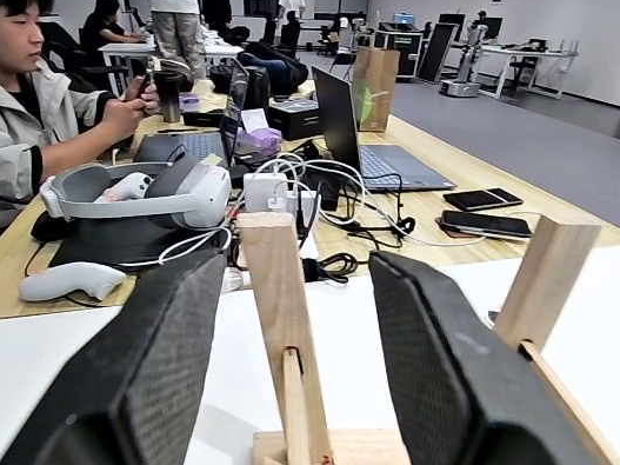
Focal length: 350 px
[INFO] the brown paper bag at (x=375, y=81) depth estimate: 1315 mm
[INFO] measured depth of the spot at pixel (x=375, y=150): 1162 mm
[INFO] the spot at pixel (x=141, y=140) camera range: 1151 mm
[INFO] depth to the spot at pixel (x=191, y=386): 73 mm
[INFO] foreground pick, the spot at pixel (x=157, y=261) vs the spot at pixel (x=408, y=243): The spot at pixel (x=157, y=261)
